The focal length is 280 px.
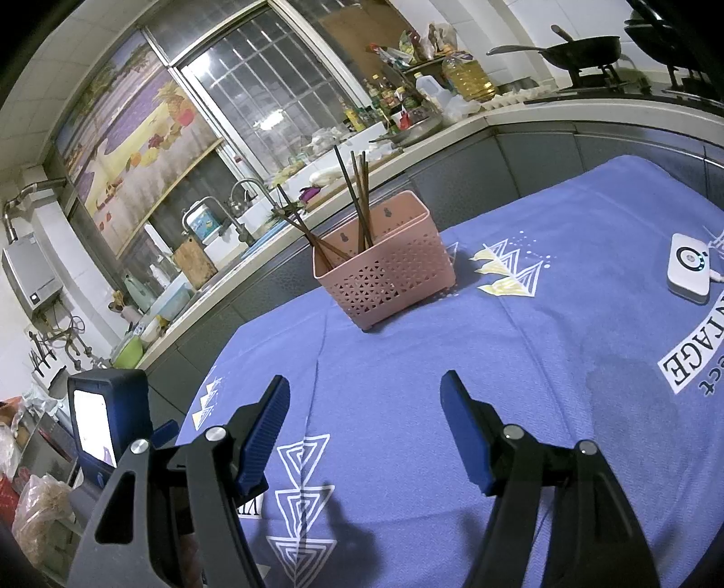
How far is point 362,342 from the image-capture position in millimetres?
382

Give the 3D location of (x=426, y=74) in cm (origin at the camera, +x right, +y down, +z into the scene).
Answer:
(27.5, -107.2, 90.9)

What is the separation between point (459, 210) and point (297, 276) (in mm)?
609

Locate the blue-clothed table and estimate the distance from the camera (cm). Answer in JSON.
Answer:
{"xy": [430, 362], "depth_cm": 29.2}

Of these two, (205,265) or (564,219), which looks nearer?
(564,219)

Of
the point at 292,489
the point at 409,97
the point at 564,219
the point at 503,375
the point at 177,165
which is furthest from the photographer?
the point at 177,165

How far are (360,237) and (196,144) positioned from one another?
138.1cm

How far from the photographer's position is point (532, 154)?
649mm

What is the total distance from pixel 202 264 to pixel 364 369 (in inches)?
54.21

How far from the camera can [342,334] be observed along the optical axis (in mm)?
419

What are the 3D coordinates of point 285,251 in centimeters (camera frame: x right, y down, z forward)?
(-26.4, -19.3, 88.4)

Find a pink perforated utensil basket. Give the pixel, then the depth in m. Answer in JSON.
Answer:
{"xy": [385, 267], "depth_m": 0.342}

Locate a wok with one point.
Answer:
(584,50)

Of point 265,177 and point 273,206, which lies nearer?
point 273,206

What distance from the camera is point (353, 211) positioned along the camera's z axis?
85.2cm

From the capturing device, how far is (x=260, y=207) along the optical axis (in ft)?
4.188

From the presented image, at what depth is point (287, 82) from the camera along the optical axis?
3.780 feet

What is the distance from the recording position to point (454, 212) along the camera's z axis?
2.940 feet

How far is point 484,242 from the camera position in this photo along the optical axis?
0.396 m

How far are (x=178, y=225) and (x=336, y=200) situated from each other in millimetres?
1132
